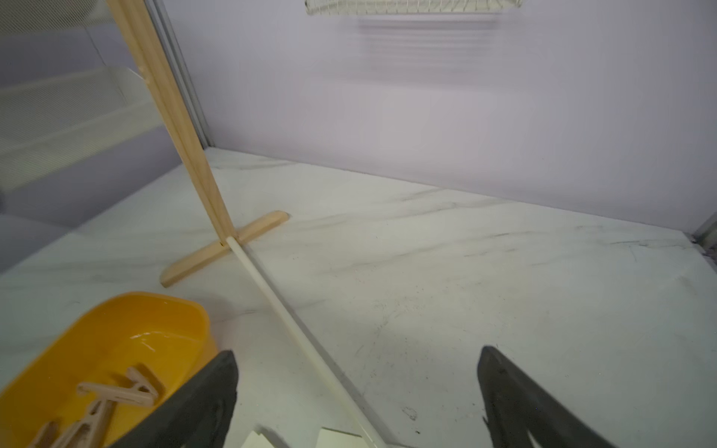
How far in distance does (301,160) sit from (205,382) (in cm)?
67.1

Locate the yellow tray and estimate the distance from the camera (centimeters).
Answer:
[155,299], 30.8 centimeters

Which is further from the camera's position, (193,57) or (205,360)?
(193,57)

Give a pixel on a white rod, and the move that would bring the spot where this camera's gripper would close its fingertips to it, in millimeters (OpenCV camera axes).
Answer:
(295, 329), offset (-78, 86, 235)

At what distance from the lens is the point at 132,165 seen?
0.600 meters

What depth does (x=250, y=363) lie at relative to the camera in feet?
1.021

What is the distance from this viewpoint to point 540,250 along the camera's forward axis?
0.437 m

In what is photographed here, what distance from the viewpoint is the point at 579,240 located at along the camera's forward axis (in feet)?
1.478

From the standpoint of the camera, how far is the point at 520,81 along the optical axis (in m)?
0.439

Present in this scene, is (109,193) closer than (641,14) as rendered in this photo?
No

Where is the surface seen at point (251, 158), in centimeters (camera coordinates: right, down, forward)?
(-28.7, -15.7, 70.1)

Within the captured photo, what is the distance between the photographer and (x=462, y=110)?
0.496 meters

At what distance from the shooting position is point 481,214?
19.97 inches

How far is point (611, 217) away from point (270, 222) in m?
0.690

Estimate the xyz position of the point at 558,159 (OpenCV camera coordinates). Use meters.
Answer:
(0.397, -0.107, 0.487)

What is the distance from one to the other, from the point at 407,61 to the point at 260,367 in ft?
1.733

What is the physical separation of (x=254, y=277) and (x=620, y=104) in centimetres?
64.6

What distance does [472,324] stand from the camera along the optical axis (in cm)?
34.2

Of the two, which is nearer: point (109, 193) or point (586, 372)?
point (586, 372)
